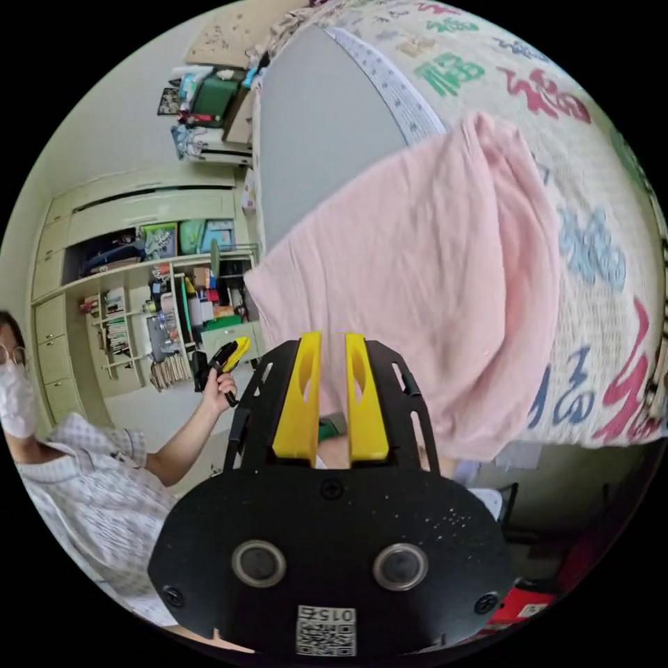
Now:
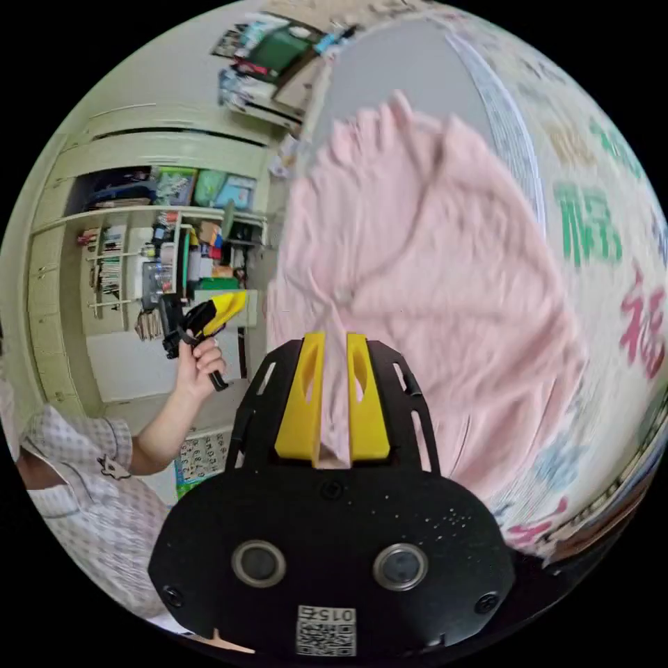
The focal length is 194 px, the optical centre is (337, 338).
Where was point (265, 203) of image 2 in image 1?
[247, 238]
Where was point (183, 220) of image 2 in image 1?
[175, 271]
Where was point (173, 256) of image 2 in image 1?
[173, 305]
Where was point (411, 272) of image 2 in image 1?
[349, 182]
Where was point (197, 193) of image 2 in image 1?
[183, 243]
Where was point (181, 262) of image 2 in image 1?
[182, 309]
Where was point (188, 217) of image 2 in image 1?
[180, 266]
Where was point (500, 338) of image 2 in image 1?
[440, 175]
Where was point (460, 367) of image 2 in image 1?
[422, 220]
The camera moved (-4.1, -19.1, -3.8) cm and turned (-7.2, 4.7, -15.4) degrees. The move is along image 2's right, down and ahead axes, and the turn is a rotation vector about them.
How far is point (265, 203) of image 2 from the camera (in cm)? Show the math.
Same point in image 1: (247, 238)
Lens distortion: too large to triangulate
Depth ≈ 178.9 cm
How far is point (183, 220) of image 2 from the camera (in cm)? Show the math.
Same point in image 1: (175, 271)
Lens distortion: too large to triangulate
Depth ≈ 140.2 cm
